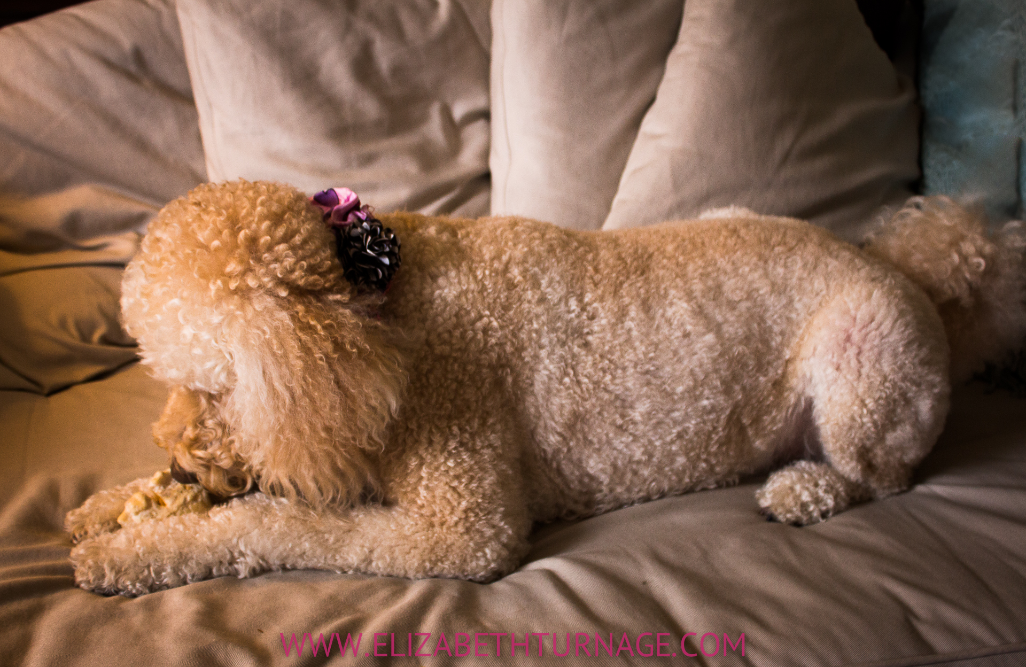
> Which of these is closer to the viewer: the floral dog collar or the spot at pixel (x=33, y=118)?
floral dog collar
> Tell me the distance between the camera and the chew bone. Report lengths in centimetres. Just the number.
66.5
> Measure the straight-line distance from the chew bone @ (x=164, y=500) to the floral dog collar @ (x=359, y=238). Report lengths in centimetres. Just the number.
27.1
